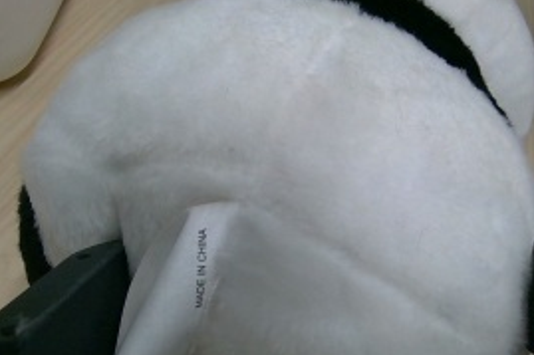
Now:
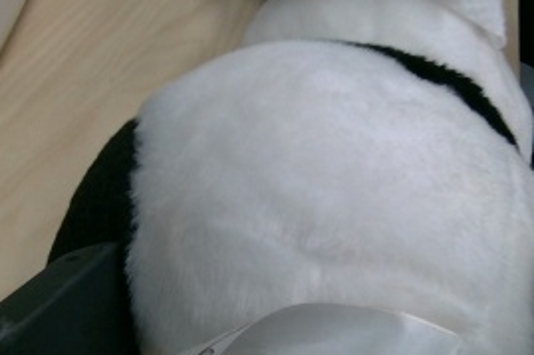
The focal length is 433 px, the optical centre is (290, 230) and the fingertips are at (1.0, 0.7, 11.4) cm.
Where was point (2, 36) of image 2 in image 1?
[45, 29]
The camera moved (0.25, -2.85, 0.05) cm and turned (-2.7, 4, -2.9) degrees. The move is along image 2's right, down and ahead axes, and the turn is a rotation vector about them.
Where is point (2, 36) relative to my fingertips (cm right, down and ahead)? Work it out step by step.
In image 1: (45, 29)
Lens distortion: small
Without the rotation = (45, 29) rotated by (2.7, -4, 2.9) degrees = (9, -20)
Shift in y = -20 - 36 = -56 px
Pixels from centre = -20 - 230 = -250 px
Depth = (focal length * move down - pixels from centre * move ahead) / shift = (433 * (-2.85) - (-250) * 0.05) / (-56) = (-1234.05 - (-12.5)) / (-56) = -1221.55 / (-56) = 21.8 cm
Right of the camera ≈ -14.6 cm
Down from the camera ≈ -9.9 cm
From the fingertips = (right, down, depth) - fingertips = (-14.6, -9.9, 21.8) - (1.0, 0.7, 11.4) = (-15.6, -10.6, 10.4) cm
Would closing now pinch that exact spot? no
